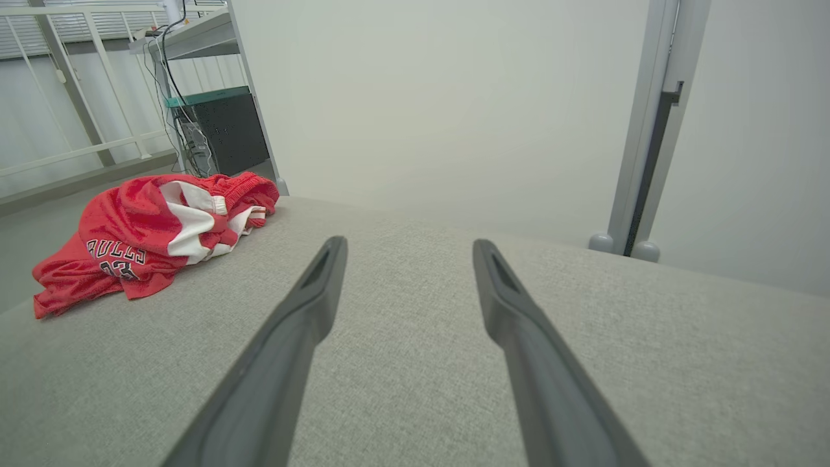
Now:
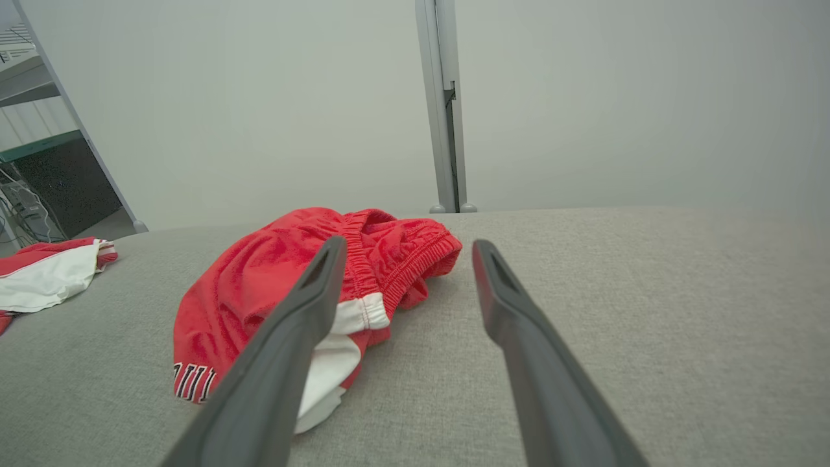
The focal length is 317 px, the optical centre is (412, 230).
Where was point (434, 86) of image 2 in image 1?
[650, 84]
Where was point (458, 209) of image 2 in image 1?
[630, 245]
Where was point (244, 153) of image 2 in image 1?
[391, 131]
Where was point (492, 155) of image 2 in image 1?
[708, 187]
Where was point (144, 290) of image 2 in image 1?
[286, 274]
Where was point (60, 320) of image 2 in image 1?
[202, 283]
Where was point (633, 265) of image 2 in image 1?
out of view
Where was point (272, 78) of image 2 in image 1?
[443, 53]
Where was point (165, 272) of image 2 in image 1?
[308, 256]
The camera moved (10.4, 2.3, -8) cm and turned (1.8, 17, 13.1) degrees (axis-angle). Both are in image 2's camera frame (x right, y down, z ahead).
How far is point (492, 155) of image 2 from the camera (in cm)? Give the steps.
Same point in image 1: (708, 187)
Lens distortion: too large to triangulate
Depth by eye ≈ 64.4 cm
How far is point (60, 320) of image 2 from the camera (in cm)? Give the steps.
Same point in image 1: (202, 283)
Lens distortion: too large to triangulate
Depth by eye ≈ 32.5 cm
